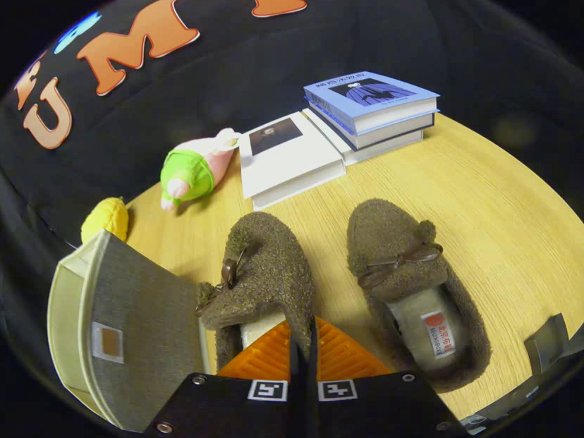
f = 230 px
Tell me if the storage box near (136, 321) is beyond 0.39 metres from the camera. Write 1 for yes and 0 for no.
0
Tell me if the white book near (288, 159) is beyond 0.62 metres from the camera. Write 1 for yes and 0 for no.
0
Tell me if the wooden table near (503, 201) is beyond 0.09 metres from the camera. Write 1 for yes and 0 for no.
1
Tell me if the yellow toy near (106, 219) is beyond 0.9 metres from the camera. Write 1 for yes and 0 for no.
0
